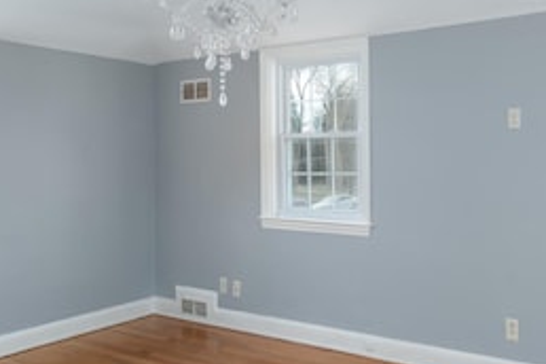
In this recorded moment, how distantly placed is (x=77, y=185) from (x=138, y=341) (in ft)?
4.22

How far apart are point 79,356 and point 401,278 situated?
226cm

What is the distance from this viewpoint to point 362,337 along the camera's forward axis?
4.00 metres

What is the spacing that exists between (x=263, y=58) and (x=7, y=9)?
1.61 meters

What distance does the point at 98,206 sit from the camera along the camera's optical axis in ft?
16.7

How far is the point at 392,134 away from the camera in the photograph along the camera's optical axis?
3762mm

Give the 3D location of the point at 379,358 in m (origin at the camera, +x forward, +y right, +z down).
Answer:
(3.89, 0.74, 1.17)

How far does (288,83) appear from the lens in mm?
4500

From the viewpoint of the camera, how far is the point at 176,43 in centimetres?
457

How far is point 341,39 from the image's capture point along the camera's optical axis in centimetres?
398

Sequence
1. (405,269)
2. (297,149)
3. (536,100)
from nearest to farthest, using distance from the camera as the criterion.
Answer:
(536,100) < (405,269) < (297,149)

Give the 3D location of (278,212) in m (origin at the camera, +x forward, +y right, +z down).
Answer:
(4.54, 0.08, 0.22)

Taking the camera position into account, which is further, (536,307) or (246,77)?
(246,77)

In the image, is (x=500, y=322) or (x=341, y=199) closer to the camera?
(x=500, y=322)

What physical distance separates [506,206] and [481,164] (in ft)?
0.98

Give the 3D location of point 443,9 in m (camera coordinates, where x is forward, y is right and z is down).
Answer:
(3.21, 1.01, -1.03)

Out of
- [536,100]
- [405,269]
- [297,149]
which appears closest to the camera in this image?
[536,100]

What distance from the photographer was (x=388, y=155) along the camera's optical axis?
380 centimetres

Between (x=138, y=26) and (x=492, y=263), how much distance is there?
2.82 meters

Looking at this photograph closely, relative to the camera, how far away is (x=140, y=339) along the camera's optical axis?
4.75 metres

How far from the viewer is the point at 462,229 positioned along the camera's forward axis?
345 centimetres

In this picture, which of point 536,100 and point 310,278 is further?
point 310,278

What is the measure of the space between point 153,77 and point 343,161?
2.07 meters
